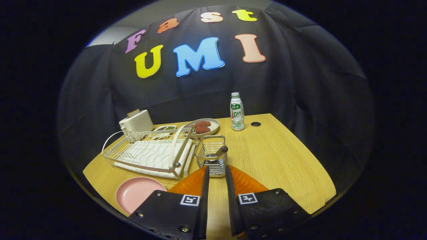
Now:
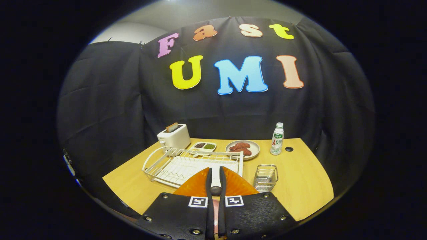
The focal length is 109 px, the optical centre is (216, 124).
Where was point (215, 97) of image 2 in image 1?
[175, 80]
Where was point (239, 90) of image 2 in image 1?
[196, 69]
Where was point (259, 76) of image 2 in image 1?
[215, 54]
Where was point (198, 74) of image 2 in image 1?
[158, 61]
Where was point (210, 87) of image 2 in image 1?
[170, 71]
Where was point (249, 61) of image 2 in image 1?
[205, 42]
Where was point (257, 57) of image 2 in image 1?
[214, 37]
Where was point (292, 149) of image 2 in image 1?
[259, 124]
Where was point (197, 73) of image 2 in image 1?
[158, 61]
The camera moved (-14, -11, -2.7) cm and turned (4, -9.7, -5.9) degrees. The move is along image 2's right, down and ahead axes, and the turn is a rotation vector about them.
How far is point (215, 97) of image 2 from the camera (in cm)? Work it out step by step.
Same point in image 1: (175, 80)
Lens distortion: too large to triangulate
Estimated depth ~ 76.3 cm
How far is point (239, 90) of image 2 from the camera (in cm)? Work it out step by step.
Same point in image 1: (196, 69)
Lens distortion: too large to triangulate
Estimated depth ~ 69.9 cm
